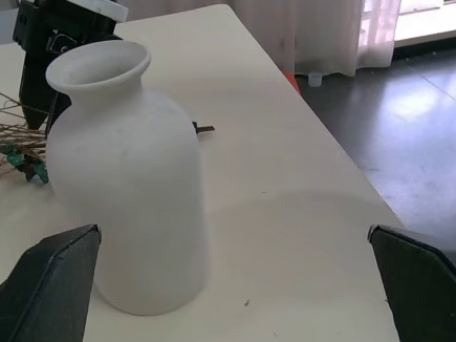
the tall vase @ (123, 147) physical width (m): 0.074
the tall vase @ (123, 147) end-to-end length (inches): 6.0
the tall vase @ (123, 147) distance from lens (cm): 19.2
